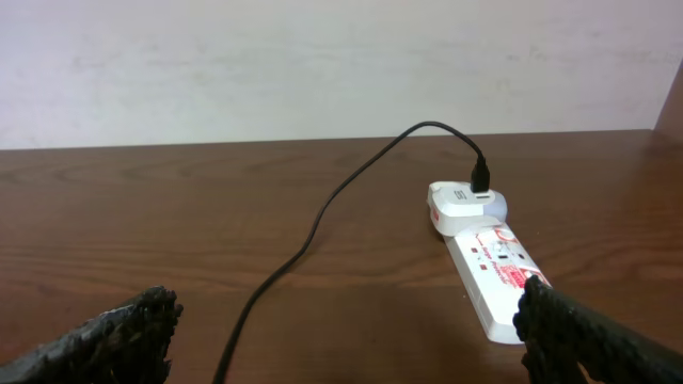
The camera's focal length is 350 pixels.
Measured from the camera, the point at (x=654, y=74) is 0.573 meters away.
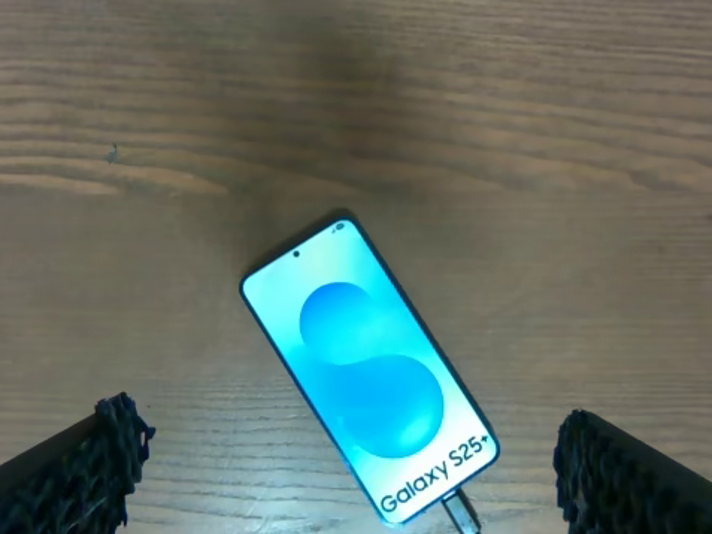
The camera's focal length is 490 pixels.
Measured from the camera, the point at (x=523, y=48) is 0.299 meters away.
